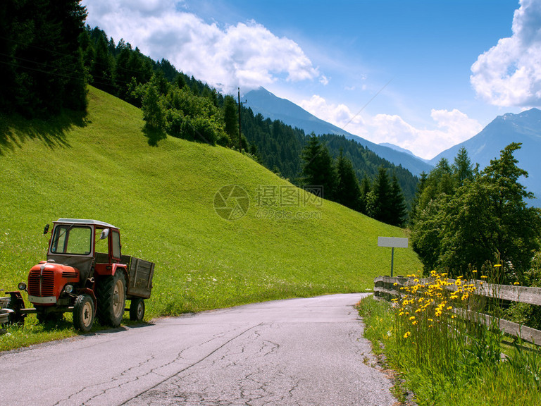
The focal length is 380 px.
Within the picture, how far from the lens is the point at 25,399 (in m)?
4.84

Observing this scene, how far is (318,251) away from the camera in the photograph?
46.5 m

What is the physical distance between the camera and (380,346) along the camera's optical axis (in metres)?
8.06

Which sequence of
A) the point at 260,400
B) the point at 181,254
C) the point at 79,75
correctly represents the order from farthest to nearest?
the point at 79,75, the point at 181,254, the point at 260,400

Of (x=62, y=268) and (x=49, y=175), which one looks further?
(x=49, y=175)

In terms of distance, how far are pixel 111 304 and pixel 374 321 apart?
7551 millimetres

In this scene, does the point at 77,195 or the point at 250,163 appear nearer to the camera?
the point at 77,195

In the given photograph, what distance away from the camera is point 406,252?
5865cm

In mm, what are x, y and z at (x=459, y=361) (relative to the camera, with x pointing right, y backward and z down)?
(2653, -5324, 2219)

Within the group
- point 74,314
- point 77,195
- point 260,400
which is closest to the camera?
point 260,400

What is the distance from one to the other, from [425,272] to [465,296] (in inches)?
1913

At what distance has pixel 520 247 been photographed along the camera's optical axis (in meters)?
32.2

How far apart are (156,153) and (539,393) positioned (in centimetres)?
5888

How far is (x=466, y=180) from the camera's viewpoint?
34.5 meters

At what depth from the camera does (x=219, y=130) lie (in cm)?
7719

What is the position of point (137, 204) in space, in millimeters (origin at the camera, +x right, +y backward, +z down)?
(-14965, -42540, 120)

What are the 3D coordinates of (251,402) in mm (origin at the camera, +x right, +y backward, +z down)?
(-239, -4835, 2543)

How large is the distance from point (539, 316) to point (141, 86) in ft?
255

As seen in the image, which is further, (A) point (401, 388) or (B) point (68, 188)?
(B) point (68, 188)

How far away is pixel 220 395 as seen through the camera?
504cm

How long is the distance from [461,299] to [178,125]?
6775cm

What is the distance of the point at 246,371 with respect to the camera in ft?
20.4

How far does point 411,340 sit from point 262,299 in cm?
1695
